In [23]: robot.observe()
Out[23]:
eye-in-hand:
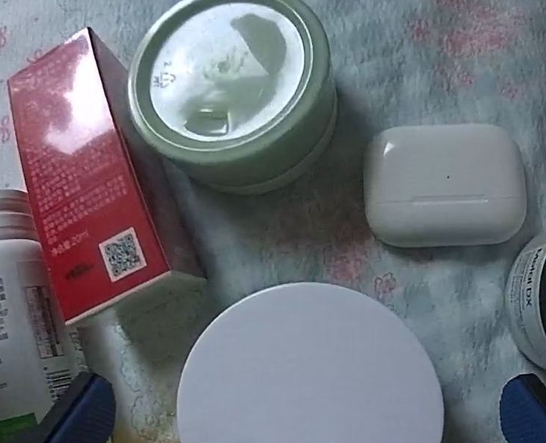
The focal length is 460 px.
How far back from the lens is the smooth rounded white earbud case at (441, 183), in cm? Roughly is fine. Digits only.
15
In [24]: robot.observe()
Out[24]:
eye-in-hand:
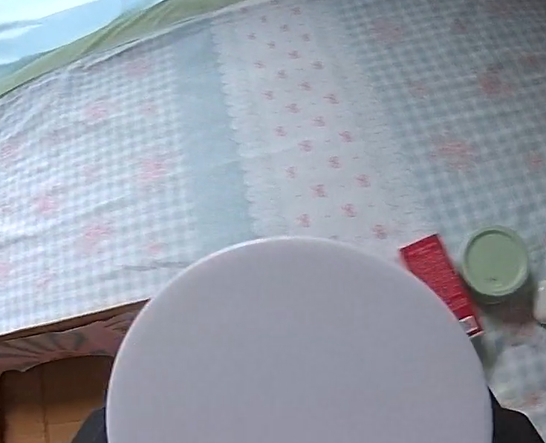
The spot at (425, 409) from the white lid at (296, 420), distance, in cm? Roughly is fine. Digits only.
2
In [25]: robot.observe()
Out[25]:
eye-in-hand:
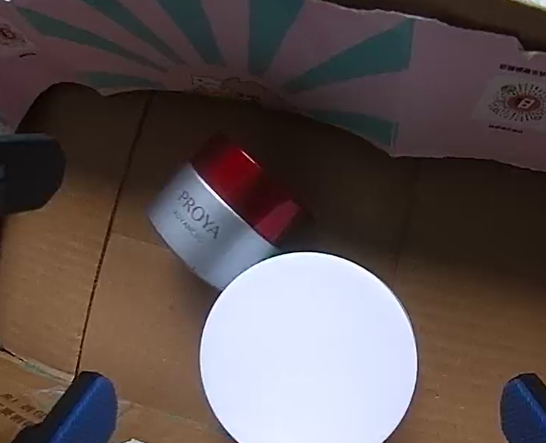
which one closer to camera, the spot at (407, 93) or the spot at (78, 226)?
spot at (407, 93)
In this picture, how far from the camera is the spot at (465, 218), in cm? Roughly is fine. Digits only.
17
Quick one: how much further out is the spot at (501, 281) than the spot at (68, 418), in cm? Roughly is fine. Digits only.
8
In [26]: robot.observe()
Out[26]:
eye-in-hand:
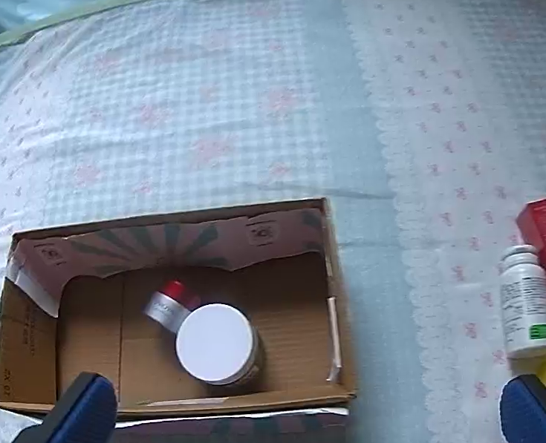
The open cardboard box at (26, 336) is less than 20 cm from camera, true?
no
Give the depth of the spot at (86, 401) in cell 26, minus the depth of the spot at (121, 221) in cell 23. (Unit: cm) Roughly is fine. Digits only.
-4
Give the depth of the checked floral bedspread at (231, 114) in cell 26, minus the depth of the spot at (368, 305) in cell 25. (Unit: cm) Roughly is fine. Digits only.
43
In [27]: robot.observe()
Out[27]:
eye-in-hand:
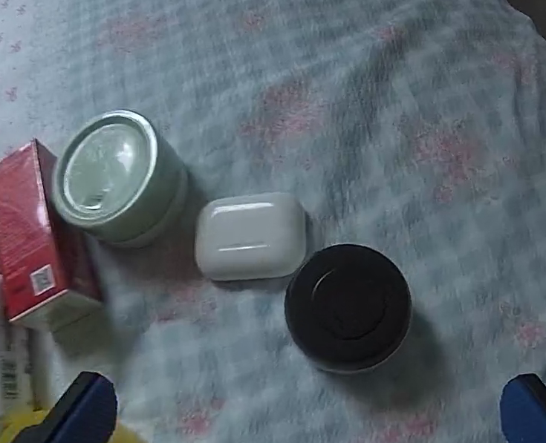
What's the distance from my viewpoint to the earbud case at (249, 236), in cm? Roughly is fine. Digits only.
23
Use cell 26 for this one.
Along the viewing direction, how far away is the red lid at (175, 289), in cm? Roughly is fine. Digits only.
41
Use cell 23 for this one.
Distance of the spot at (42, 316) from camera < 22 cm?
yes
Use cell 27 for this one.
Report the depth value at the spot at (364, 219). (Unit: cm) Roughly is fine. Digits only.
23
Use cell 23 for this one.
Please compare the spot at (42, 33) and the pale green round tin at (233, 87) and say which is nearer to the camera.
pale green round tin at (233, 87)
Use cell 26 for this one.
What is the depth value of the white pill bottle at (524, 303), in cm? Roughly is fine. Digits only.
37
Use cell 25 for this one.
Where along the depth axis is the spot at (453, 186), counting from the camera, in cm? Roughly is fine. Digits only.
18
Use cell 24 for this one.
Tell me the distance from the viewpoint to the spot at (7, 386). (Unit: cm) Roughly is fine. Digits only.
48
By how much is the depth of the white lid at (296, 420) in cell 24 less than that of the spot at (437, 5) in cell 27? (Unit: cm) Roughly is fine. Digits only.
22
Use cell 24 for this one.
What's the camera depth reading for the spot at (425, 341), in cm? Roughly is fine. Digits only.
7
